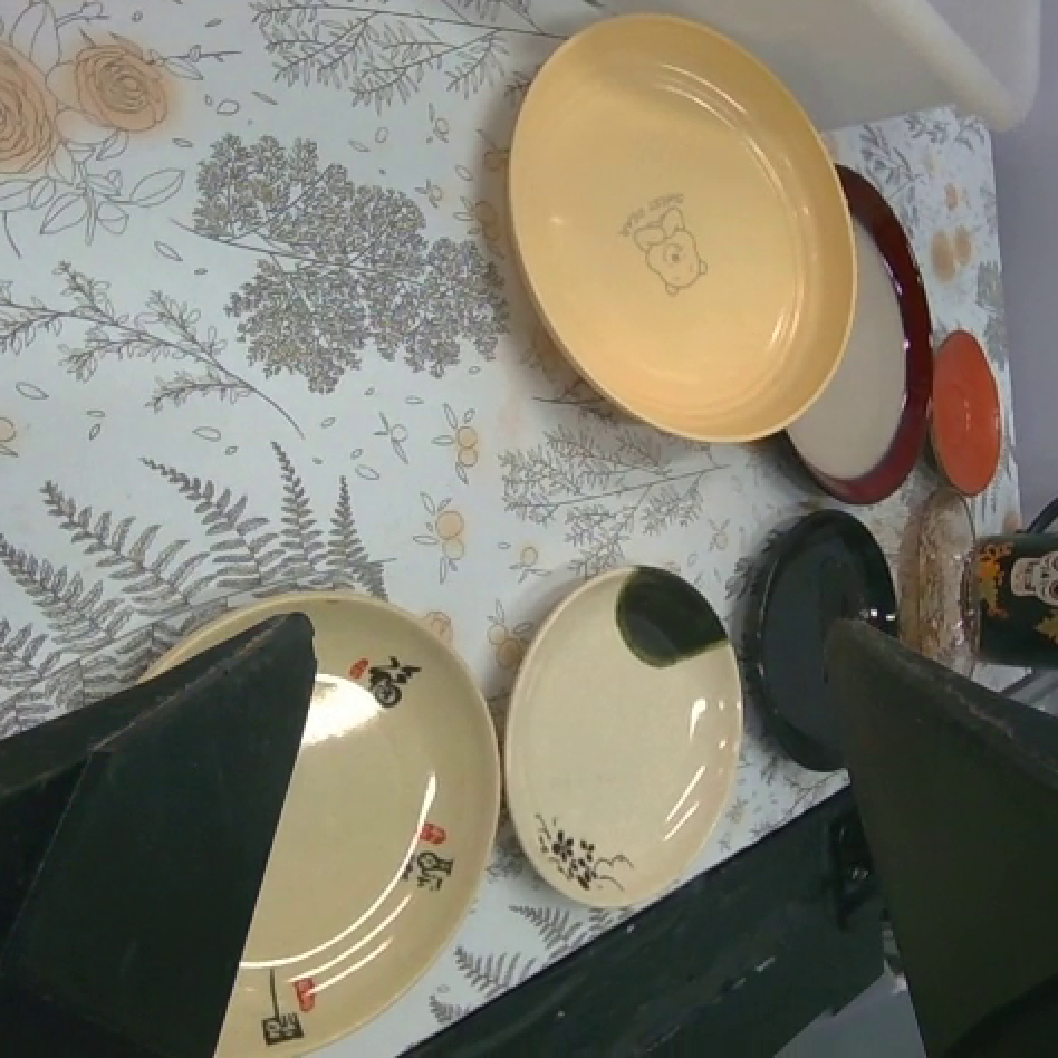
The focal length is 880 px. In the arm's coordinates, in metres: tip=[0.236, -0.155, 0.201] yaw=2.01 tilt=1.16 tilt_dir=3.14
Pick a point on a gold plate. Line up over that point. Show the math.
Gold plate: at (679, 222)
Spot straight below the gripper: (177, 623)
Gap right in the image: about 0.216 m
Gap up in the image: about 0.194 m
Image right, in the arm's axes = (cos(yaw), sin(yaw)) = (cos(2.01), sin(2.01)) = (-0.425, 0.905)
Image up, in the arm's axes = (-sin(yaw), cos(yaw)) = (-0.905, -0.425)
Move = gap right * image right + gap up * image up = 0.216 * (-0.425, 0.905) + 0.194 * (-0.905, -0.425) = (-0.267, 0.113) m
Goal = tip + move = (0.236, -0.155) + (-0.267, 0.113) = (-0.031, -0.042) m
Distance to move = sqrt((-0.267)^2 + 0.113^2) = 0.290 m
Lined up before the move (within 0.02 m)? 0.290 >= 0.02, so no
